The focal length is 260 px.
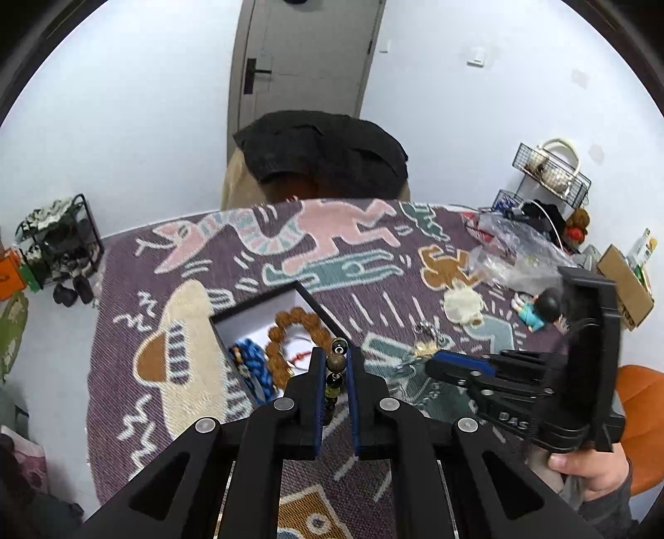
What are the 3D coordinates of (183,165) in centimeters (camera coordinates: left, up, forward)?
(92.9, 75.8, 124.4)

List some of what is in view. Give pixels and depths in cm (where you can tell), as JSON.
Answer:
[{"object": "small figurine", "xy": [538, 310], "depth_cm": 34.6}, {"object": "dark bead bracelet", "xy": [336, 360]}, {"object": "thin red cord", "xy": [303, 354]}]

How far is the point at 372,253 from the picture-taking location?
43.3cm

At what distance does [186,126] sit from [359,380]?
163.5 cm

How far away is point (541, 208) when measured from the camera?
527mm

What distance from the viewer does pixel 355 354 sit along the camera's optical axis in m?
0.112

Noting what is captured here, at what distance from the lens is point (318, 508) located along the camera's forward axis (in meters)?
0.165

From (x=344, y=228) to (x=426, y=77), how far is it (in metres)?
1.172

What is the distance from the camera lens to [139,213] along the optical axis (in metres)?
1.282

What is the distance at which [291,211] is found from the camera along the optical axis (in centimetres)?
43.2

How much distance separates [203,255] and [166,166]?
1.354 metres

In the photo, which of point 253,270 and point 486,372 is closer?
point 486,372

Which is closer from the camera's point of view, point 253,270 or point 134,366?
point 134,366

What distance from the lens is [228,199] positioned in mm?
571

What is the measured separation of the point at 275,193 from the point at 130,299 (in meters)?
0.425

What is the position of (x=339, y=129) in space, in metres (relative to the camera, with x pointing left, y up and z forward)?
(-0.014, 0.436, 0.602)

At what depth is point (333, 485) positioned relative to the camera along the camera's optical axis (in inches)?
7.24

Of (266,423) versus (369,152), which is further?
(369,152)
